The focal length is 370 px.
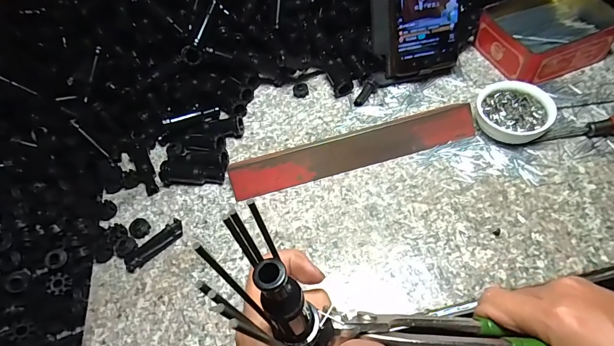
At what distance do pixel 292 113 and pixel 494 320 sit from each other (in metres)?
0.305

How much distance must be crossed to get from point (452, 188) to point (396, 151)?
68 mm

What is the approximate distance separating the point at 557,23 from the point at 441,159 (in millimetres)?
273

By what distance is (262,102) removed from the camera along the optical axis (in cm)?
46.4

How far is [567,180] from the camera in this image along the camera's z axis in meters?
0.352

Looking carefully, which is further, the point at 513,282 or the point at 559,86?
the point at 559,86

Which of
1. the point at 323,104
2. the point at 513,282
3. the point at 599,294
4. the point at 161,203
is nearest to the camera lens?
the point at 599,294

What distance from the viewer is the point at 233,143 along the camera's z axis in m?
0.428

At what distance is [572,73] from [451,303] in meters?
0.324

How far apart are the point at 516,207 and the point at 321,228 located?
183 millimetres

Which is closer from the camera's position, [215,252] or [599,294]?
[599,294]

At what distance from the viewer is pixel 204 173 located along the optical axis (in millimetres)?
389

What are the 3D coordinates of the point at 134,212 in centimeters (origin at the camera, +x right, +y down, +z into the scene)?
(-18.2, 4.2, 39.0)

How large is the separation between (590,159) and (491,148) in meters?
0.091

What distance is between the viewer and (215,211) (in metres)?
0.378

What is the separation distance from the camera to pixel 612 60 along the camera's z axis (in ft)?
1.427

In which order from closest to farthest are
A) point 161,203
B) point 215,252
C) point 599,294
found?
point 599,294
point 215,252
point 161,203

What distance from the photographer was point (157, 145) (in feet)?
1.439

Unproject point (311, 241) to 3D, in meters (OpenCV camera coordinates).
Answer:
(0.004, 0.064, 0.346)

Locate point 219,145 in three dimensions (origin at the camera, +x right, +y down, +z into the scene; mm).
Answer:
(-98, -31, 415)

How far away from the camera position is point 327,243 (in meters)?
0.343

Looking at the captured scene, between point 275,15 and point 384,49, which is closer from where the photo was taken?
point 384,49

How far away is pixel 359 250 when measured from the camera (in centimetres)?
33.5
